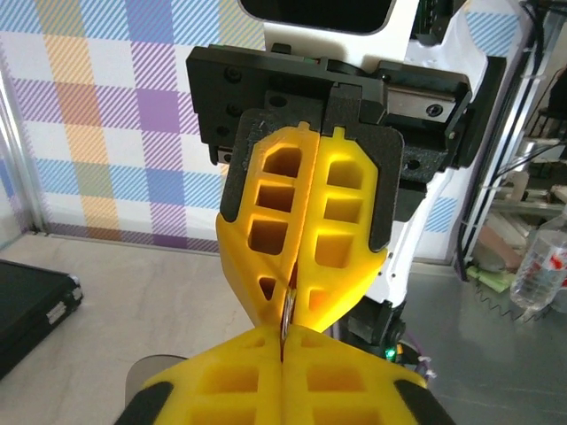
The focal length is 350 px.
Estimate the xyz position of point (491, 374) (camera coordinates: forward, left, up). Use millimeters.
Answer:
(556, -343, -260)

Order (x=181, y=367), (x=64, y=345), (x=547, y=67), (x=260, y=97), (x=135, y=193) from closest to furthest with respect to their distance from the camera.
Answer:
(x=181, y=367) < (x=260, y=97) < (x=64, y=345) < (x=547, y=67) < (x=135, y=193)

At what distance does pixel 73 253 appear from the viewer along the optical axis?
764mm

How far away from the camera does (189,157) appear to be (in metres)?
0.777

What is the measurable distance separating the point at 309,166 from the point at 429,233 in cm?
77.5

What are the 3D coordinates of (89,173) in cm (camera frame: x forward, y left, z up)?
(81.9, 44.7, 9.6)

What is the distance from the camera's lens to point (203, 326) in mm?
608

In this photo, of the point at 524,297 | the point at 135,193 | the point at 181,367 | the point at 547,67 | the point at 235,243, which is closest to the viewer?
the point at 181,367

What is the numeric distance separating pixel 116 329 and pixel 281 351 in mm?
606

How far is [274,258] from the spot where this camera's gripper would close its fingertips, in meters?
0.023

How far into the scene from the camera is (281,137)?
107 mm

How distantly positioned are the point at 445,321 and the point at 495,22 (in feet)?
1.784

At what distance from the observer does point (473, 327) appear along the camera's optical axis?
2.116ft

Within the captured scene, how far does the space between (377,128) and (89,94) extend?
789mm

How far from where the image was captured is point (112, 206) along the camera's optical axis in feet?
2.814

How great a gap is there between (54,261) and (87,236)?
0.585 ft

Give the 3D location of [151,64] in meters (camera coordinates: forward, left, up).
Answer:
(0.691, 0.255, 0.299)

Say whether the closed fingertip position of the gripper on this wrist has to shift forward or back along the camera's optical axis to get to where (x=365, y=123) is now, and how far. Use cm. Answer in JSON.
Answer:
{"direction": "forward", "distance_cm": 1.7}

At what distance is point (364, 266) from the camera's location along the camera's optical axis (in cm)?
9.7

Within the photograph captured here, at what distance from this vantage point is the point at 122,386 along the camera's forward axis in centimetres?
49.8

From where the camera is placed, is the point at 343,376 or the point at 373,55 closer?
the point at 343,376

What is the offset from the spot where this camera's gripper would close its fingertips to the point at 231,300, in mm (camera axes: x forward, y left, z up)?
(577, 91, -132)

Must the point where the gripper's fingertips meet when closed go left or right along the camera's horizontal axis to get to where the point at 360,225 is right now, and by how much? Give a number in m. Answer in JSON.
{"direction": "right", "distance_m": 0.023}

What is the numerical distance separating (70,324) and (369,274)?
2.121 feet

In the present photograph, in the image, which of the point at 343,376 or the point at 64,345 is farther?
the point at 64,345

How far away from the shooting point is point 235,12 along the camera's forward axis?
636mm

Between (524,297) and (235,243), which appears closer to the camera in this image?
(235,243)
